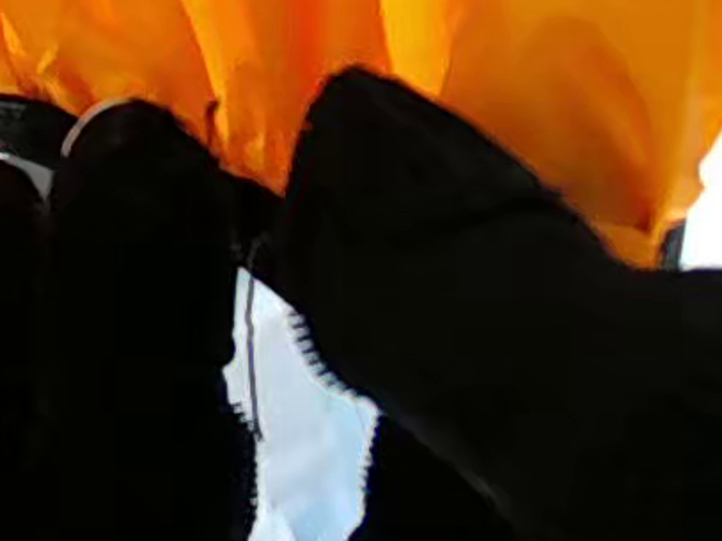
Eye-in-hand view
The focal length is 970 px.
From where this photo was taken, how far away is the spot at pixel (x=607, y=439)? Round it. 6 centimetres
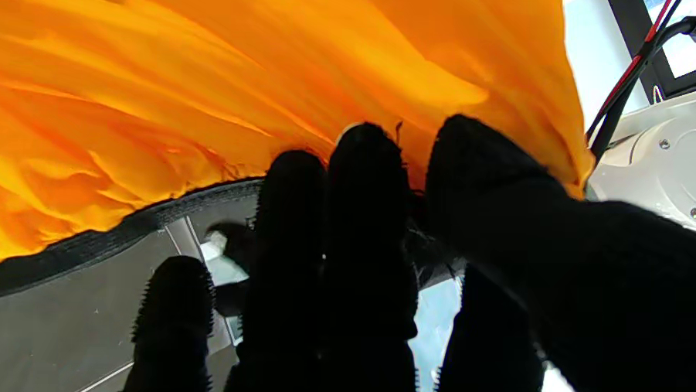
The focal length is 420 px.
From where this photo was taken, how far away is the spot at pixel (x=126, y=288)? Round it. 55 centimetres
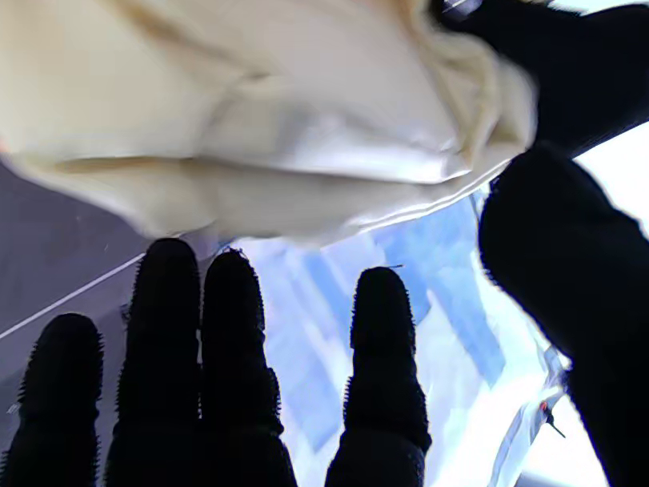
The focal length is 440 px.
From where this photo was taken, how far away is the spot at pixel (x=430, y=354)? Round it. 84 centimetres
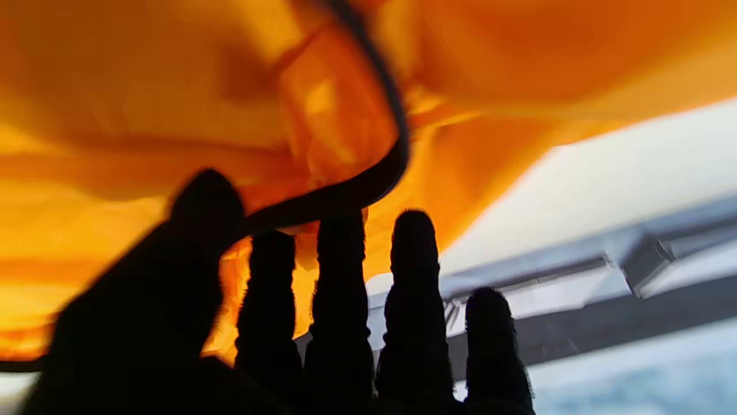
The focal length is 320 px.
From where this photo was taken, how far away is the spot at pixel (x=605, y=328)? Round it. 41 centimetres
